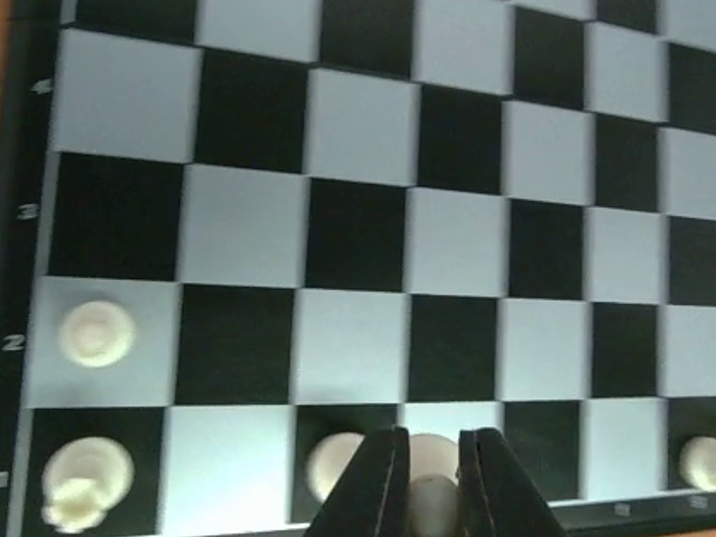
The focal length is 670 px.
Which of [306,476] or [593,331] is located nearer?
[306,476]

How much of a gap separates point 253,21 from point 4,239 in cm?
8.5

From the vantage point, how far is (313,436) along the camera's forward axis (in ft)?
0.62

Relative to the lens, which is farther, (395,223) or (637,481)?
(637,481)

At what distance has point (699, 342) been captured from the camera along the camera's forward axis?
0.23 metres

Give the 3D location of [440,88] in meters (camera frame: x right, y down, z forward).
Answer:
(0.025, -0.056, 0.203)

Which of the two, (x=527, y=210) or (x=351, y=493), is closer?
(x=351, y=493)

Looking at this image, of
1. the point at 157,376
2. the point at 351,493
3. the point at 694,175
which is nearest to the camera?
the point at 351,493

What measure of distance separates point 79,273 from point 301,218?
0.06 m

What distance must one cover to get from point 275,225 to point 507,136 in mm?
79

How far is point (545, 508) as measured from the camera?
0.228 feet

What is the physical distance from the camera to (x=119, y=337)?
17.2 centimetres

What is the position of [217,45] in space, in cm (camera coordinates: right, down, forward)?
(-3.8, -6.1, 18.5)

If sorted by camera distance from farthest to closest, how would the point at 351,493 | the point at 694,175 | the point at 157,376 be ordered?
the point at 694,175 > the point at 157,376 > the point at 351,493

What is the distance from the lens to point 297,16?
0.628ft

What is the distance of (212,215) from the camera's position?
0.18 meters

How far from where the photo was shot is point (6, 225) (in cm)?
17.1

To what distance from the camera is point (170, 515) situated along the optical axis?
17.9 centimetres

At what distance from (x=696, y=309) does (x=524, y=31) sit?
11.4cm

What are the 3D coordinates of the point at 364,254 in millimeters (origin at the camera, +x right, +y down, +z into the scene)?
(2, -4, 194)

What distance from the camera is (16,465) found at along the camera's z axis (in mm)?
170

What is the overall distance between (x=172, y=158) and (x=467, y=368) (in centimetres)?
10.3

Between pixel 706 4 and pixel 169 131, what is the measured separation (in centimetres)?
19.9
